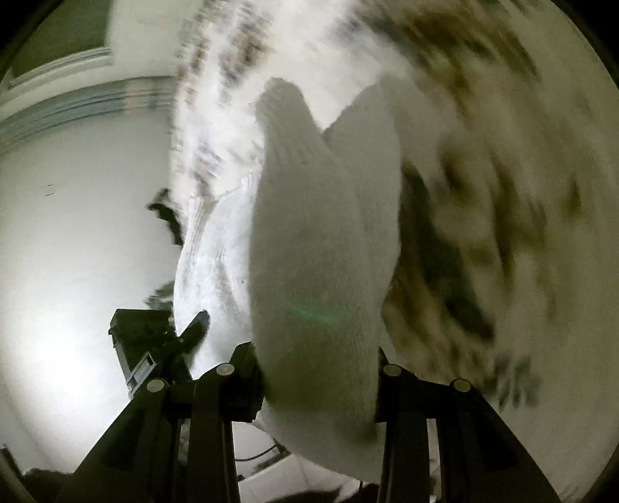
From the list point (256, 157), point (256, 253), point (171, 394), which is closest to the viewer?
point (171, 394)

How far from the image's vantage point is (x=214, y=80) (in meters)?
0.43

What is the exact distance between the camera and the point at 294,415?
0.08m

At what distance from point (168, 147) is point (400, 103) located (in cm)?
214.5

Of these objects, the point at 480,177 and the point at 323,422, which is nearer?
the point at 323,422

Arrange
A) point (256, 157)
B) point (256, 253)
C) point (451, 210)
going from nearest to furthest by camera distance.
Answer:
point (256, 253) → point (451, 210) → point (256, 157)

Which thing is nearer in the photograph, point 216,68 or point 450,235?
point 450,235

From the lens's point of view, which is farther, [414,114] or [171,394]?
[414,114]

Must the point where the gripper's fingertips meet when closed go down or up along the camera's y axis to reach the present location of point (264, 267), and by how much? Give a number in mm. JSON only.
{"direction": "up", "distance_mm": 35}

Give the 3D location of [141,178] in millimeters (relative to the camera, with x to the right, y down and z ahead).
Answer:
(-1404, -712, 1547)

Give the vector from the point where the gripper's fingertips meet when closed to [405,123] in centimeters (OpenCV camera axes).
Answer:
(7.8, -15.1, 2.8)

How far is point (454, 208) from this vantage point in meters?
0.14

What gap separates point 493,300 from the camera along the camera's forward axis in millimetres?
128

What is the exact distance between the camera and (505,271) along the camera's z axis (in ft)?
0.39

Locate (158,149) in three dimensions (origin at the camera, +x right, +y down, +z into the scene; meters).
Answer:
(-1.292, -0.989, 1.583)

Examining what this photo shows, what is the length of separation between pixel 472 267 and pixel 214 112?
1.902 feet

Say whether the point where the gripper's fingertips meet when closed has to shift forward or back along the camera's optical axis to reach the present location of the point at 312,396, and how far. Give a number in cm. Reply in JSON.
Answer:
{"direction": "back", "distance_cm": 4.6}

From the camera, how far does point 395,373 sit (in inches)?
3.06

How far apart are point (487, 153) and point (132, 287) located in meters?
2.22

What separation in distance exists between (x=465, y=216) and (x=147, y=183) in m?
2.15

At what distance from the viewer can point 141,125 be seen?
4.716 feet

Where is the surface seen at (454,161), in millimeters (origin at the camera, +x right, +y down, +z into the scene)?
(105, -73, 136)

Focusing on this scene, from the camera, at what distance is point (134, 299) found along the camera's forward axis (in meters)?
1.63

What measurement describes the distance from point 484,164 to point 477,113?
0.129 ft

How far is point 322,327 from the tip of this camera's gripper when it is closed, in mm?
43

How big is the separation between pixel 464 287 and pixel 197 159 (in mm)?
690

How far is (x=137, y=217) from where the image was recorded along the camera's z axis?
1.58m
